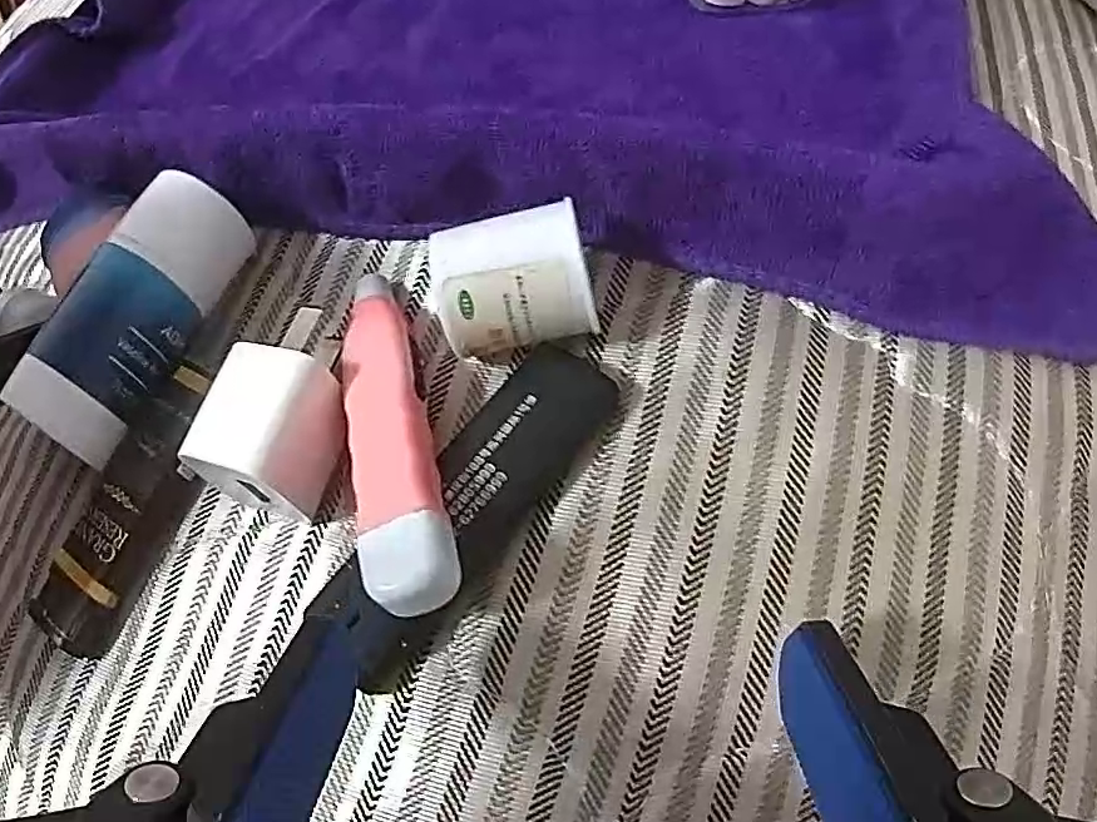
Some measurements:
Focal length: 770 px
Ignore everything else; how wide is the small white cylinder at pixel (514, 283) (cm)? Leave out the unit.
3.1

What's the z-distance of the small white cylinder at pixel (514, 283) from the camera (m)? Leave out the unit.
0.146

